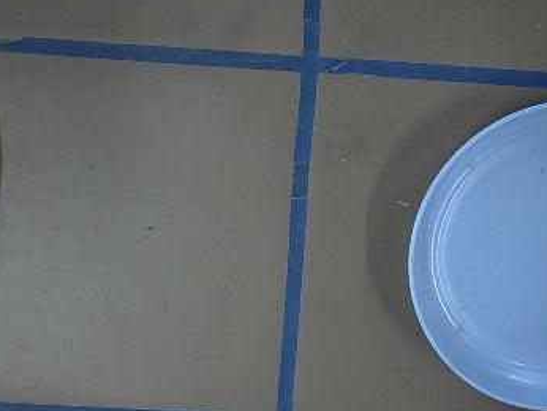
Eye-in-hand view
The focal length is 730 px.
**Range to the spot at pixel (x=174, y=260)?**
480mm

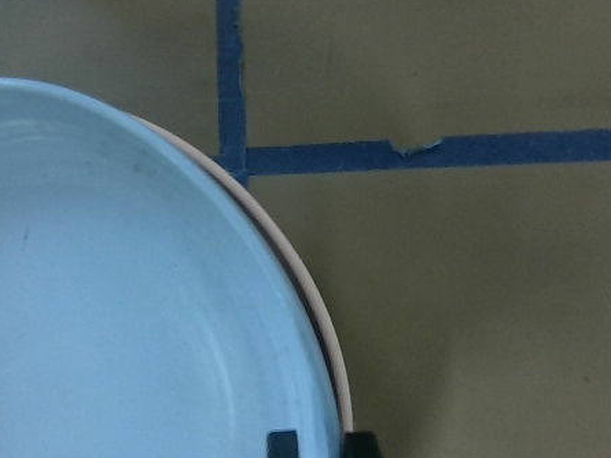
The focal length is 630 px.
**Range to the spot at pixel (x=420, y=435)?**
209mm

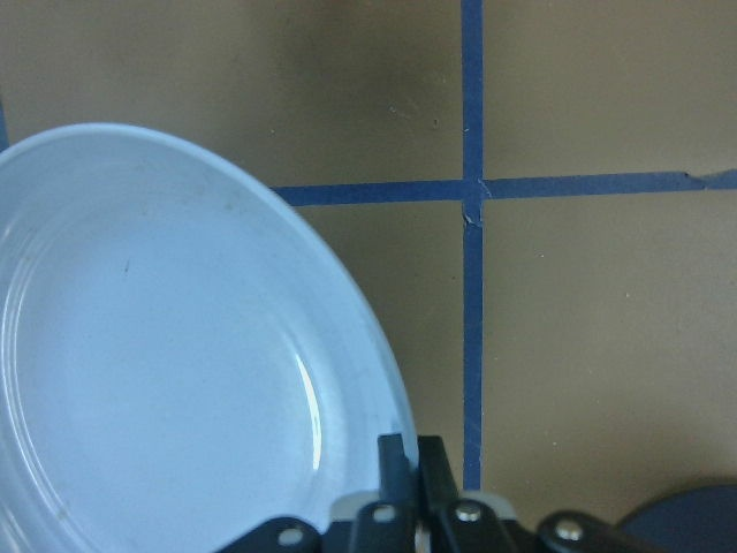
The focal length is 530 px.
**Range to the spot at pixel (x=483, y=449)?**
294mm

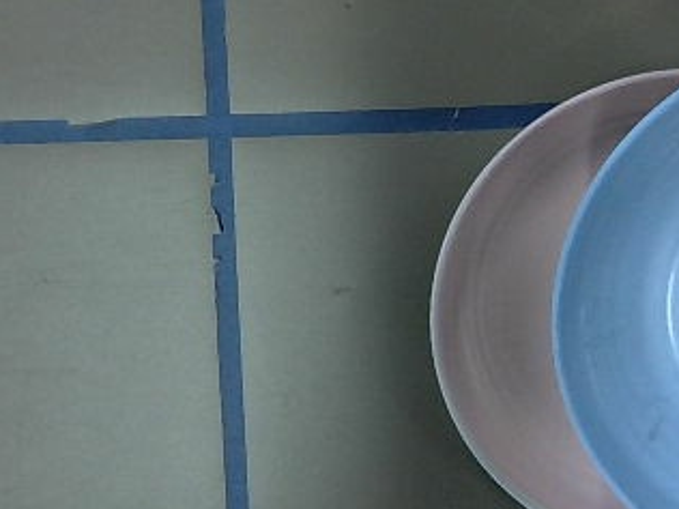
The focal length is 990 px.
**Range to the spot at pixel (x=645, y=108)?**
391mm

